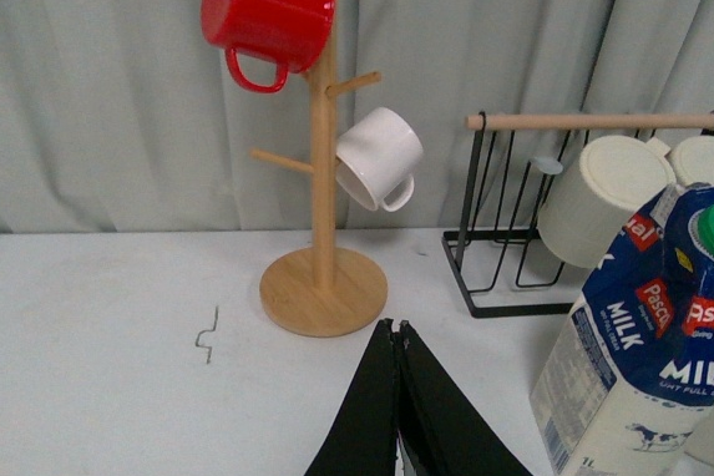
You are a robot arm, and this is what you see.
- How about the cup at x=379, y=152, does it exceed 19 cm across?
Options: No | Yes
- No
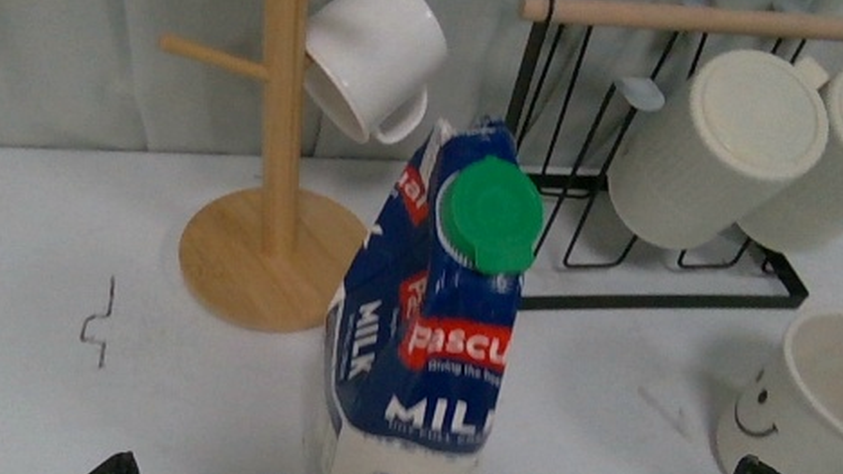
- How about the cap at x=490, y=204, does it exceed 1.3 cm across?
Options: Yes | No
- Yes
